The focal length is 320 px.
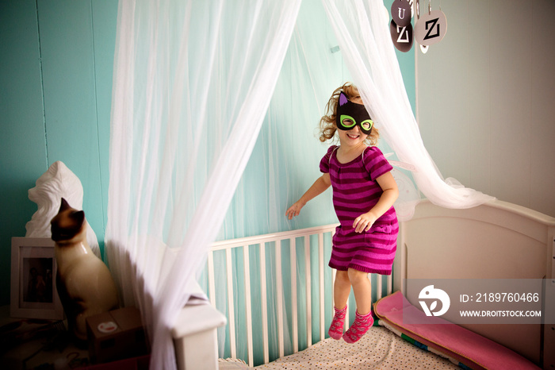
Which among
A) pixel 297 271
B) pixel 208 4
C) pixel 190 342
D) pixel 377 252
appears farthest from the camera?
pixel 297 271

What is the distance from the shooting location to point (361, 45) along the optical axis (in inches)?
44.3

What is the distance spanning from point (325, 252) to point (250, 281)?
473 mm

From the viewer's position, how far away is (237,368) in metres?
1.34

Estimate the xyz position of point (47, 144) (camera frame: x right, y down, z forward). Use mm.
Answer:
(-887, -157, 1248)

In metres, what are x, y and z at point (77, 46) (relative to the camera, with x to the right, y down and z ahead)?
(-0.78, -0.54, 1.27)

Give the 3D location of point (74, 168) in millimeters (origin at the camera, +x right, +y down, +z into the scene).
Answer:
(-805, -65, 1287)

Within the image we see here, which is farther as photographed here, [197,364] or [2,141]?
[2,141]

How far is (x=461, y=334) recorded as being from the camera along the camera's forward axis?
5.47ft

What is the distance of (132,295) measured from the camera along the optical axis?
1.04 metres

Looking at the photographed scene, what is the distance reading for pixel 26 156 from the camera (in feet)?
4.00

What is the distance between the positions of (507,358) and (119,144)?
5.96 ft

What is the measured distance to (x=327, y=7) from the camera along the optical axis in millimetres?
1097

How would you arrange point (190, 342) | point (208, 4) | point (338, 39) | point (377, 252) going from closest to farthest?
point (190, 342) < point (208, 4) < point (338, 39) < point (377, 252)

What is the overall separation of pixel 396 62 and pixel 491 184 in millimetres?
1065

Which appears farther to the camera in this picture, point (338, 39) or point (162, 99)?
point (338, 39)

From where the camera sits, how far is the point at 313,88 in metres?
1.52

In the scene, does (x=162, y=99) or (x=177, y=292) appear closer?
(x=177, y=292)

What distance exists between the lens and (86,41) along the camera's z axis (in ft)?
4.20

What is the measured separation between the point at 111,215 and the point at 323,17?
126 centimetres

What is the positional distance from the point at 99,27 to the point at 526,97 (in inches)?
78.3

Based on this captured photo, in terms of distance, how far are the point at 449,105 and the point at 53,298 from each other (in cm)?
219

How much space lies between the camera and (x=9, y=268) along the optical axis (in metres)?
1.20
